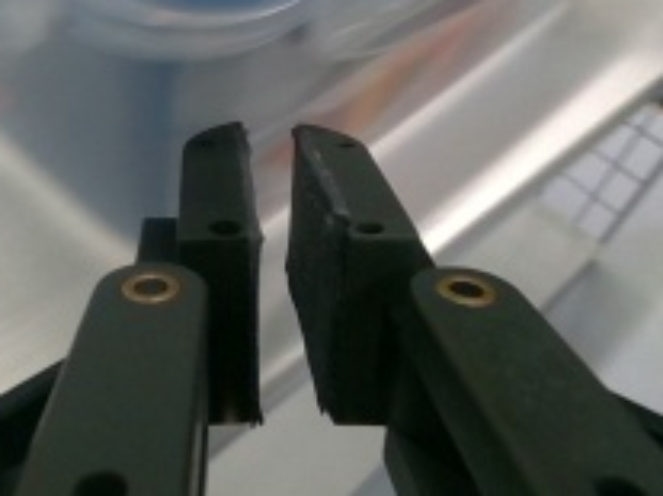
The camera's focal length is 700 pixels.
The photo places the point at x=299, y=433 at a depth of 31.7cm.
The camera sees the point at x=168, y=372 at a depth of 6.1cm.
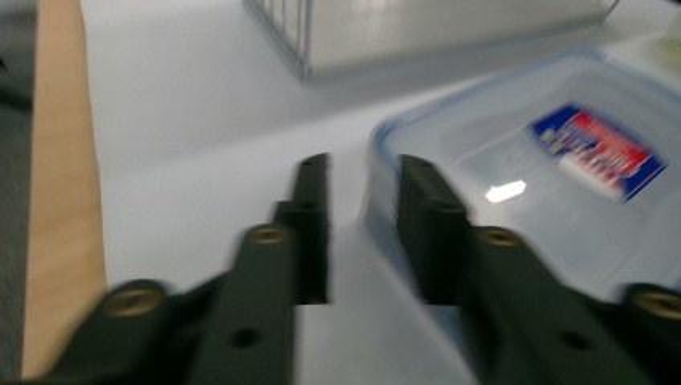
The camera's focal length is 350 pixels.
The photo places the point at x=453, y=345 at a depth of 16.5cm.
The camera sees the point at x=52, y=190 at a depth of 19.4cm.
